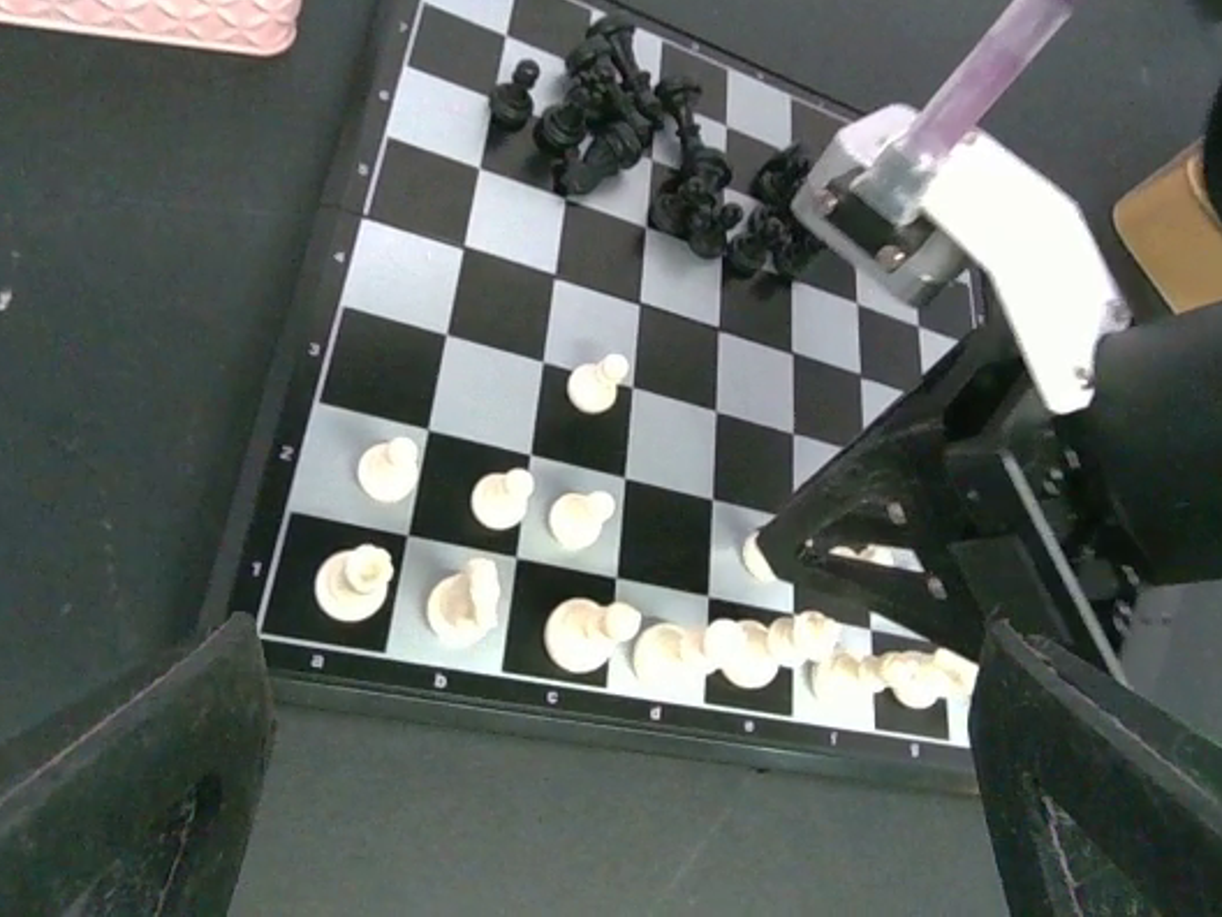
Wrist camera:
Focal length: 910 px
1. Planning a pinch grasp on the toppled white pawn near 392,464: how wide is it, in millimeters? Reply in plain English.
About 16 mm.
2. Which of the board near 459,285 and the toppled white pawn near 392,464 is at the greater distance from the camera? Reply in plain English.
The board is farther.
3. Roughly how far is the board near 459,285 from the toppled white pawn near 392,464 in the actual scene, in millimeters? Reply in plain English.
Somewhere around 70 mm.
